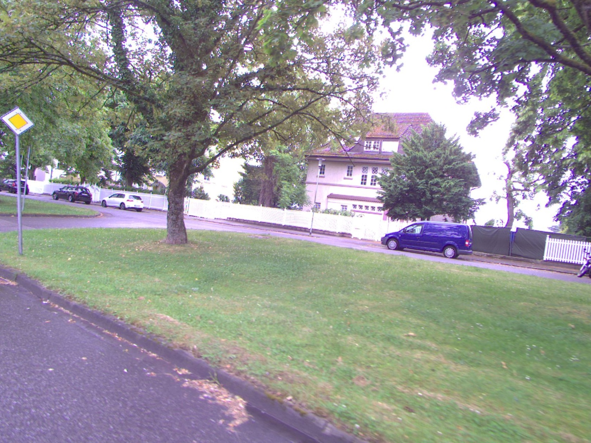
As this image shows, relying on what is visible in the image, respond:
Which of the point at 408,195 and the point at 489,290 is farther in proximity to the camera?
the point at 408,195

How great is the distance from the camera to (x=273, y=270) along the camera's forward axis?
28.5ft

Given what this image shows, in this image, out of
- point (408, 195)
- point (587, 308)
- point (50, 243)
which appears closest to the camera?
point (587, 308)

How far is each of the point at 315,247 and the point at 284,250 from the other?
1850mm

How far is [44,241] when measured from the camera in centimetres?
991

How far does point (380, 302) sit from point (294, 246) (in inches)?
301

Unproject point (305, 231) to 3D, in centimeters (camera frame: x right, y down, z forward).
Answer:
(82, 76, 2807)

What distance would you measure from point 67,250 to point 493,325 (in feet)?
30.8

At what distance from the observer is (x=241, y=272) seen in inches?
332

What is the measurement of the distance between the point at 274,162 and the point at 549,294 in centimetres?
2601

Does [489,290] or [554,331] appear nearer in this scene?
[554,331]

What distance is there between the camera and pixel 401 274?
31.1 ft

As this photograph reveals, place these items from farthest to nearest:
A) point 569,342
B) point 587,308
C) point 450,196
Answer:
1. point 450,196
2. point 587,308
3. point 569,342

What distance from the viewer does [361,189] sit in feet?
111

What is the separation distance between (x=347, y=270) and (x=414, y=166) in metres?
16.7

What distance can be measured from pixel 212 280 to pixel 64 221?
1275 centimetres

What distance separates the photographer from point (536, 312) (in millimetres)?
6354

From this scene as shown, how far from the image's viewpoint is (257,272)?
8533 millimetres

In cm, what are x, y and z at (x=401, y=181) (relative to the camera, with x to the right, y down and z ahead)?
(716, -257, 2443)

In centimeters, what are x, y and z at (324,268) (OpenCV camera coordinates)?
(79, 121, 964)

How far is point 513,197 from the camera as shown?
1500 inches

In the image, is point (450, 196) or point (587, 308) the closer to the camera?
point (587, 308)

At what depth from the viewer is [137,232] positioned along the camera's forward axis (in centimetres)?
1390
